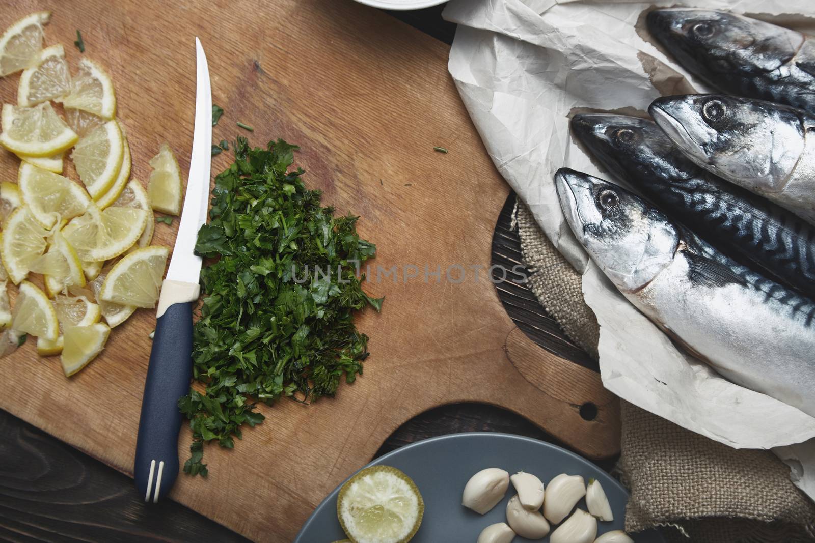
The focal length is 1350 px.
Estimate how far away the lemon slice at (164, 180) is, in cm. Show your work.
Edges: (167, 145), (160, 212)
Real size across the line of sight ≈ 3.6 cm
Apparent size = √((167 - 160)² + (212 - 145)²) = 67 px
Depth = focal length × real size / apparent size = 1350 × 3.6 / 67 = 72.5 cm
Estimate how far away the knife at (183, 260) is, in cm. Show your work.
Edges: (206, 58), (148, 503)
Real size across the line of sight ≈ 23.5 cm
Apparent size = √((206 - 148)² + (503 - 58)²) = 449 px
Depth = focal length × real size / apparent size = 1350 × 23.5 / 449 = 70.7 cm
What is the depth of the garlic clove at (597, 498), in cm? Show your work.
Edges: (591, 480), (606, 521)
Real size across the line of sight ≈ 2.3 cm
Apparent size = √((606 - 591)² + (521 - 480)²) = 44 px
Depth = focal length × real size / apparent size = 1350 × 2.3 / 44 = 70.6 cm
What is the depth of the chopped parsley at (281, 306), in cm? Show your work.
Edges: (240, 137), (206, 475)
Real size across the line of sight ≈ 17.9 cm
Apparent size = √((240 - 206)² + (475 - 137)²) = 340 px
Depth = focal length × real size / apparent size = 1350 × 17.9 / 340 = 71.1 cm
